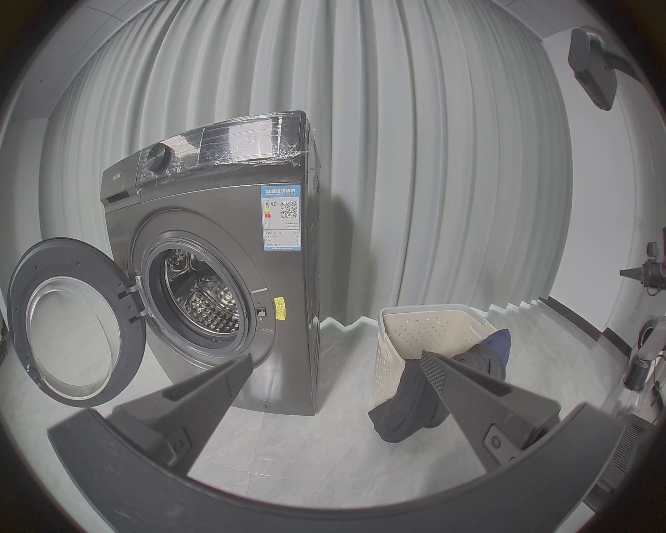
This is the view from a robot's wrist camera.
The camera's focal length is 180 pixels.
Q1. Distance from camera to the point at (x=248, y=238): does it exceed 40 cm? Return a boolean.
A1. False

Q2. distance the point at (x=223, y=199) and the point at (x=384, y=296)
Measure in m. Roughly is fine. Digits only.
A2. 0.91

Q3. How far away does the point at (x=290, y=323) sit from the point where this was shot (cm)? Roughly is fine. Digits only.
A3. 37

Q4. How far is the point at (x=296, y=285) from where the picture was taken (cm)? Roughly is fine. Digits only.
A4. 34

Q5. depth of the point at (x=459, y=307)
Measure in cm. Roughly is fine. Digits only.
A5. 61

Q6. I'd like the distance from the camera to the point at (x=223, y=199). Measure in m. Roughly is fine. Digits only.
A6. 0.28

